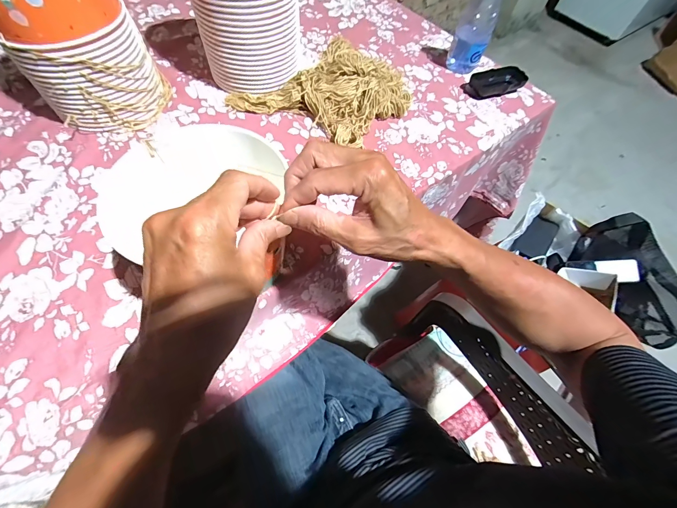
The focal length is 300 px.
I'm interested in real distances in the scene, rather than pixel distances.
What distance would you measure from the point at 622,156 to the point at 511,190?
1569 millimetres

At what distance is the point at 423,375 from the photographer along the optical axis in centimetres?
60.3

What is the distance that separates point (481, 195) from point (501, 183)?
0.060 meters

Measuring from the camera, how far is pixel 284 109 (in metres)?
0.527

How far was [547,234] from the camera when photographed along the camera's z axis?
72.0 centimetres

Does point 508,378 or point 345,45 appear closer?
point 508,378

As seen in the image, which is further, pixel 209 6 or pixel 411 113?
pixel 411 113

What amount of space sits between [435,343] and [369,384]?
20.6 cm

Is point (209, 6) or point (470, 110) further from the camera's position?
point (470, 110)

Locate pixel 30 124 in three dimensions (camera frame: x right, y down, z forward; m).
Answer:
(-0.482, -0.203, 0.474)

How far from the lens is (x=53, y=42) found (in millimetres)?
371

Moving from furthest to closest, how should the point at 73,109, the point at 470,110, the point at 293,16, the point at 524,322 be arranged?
the point at 470,110, the point at 293,16, the point at 73,109, the point at 524,322

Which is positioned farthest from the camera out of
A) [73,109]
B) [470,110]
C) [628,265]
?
[628,265]

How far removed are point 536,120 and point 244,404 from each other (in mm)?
747

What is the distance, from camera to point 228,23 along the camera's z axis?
1.539 ft

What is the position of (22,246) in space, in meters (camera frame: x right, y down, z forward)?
(-0.396, -0.009, 0.379)

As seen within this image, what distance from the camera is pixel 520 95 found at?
1.952ft

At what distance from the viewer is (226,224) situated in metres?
0.178

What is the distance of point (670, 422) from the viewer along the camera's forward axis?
217 mm

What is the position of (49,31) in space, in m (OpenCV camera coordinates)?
(-0.347, -0.266, 0.363)

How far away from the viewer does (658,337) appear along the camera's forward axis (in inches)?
22.40

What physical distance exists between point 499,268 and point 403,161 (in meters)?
0.267

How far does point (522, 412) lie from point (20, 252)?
0.741 metres
